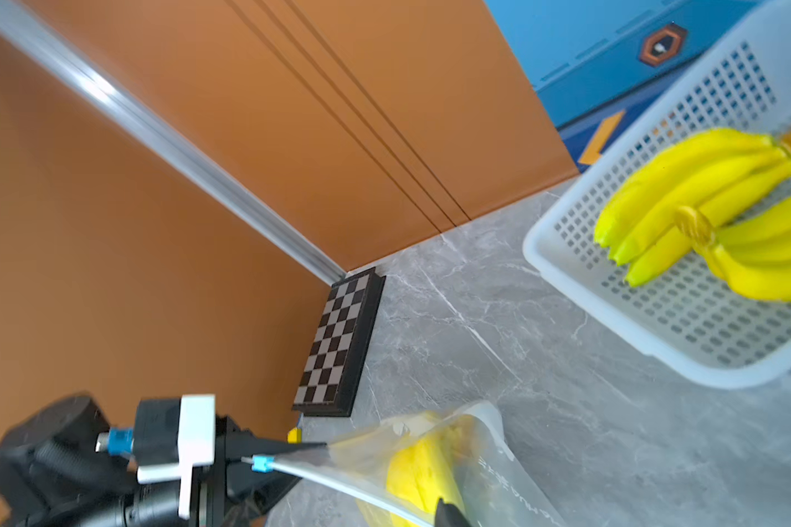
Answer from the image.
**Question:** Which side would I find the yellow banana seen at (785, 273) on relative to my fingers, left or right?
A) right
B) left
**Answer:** A

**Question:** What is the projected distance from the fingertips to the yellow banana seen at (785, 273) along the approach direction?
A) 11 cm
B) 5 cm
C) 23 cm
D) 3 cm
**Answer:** C

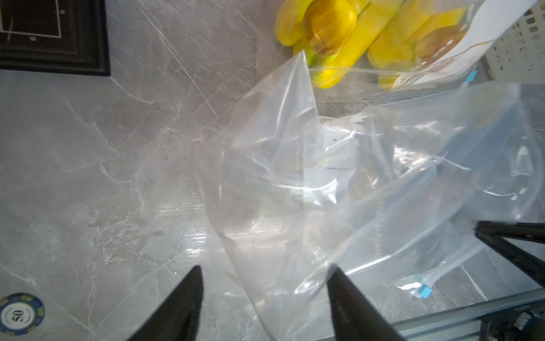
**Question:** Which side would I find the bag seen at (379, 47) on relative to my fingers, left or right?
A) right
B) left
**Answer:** A

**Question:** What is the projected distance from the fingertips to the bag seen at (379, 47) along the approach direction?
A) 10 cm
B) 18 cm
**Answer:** B

